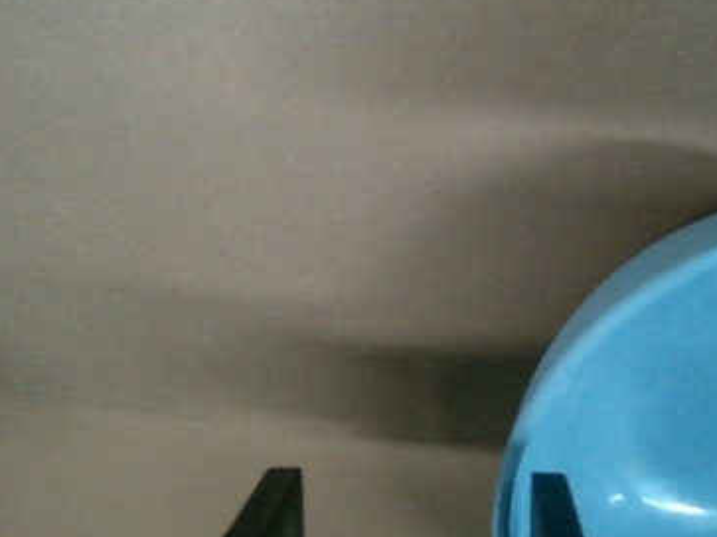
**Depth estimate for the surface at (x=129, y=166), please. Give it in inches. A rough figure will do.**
8 inches

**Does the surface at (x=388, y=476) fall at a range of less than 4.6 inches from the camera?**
no

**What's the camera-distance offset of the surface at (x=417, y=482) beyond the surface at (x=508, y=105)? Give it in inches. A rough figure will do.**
2 inches

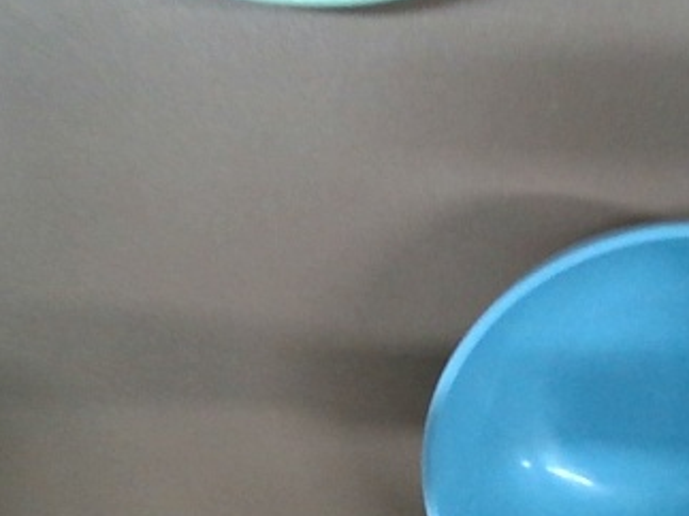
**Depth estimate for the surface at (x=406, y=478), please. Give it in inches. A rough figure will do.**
11 inches

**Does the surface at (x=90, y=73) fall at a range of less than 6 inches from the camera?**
no

